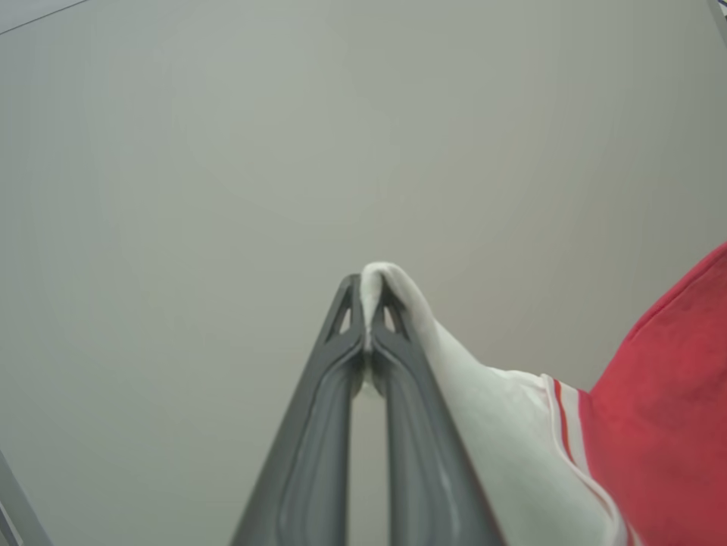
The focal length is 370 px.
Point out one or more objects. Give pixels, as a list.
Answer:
- white sleeve (510, 425)

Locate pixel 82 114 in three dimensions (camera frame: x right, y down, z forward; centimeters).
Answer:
(-33.5, -19.0, 41.4)

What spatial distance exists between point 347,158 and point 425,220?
128mm

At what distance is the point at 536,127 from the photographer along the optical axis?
49.9 centimetres

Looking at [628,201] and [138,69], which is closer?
[138,69]

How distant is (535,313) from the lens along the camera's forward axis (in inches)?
20.11

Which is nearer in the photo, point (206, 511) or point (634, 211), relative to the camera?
point (206, 511)

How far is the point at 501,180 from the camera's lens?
1.628ft

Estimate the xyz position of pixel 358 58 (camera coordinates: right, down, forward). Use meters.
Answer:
(-0.006, -0.274, 0.460)

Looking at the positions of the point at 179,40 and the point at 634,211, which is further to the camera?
the point at 634,211

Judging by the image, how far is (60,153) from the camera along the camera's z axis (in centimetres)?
41.3

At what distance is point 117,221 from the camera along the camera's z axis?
1.381ft

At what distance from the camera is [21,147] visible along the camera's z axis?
0.42 meters

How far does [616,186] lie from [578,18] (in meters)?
0.24

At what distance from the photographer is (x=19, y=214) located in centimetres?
41.8

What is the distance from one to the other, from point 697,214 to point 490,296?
34.9cm

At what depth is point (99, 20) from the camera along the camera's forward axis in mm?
424

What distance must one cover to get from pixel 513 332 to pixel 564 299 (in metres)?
0.09
